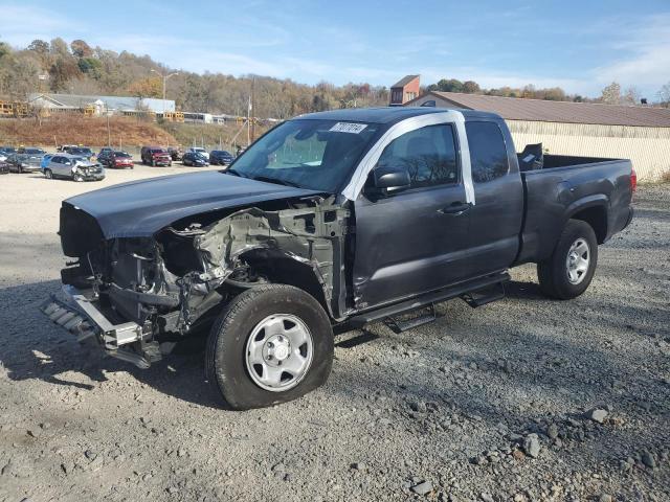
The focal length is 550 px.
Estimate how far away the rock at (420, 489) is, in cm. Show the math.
Endpoints: (411, 491), (431, 482)
Physical size: about 10.8 cm
Apparent size = sqrt((431 - 411)^2 + (491 - 482)^2) = 22 px
Distance from the camera = focal length * physical size / apparent size = 550 * 10.8 / 22 = 270.0 cm
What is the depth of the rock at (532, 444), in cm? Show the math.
Endpoints: (532, 433), (532, 458)
Physical size: about 14.2 cm
Apparent size = 458 - 433 = 25 px
Distance from the camera = focal length * physical size / apparent size = 550 * 14.2 / 25 = 312.4 cm
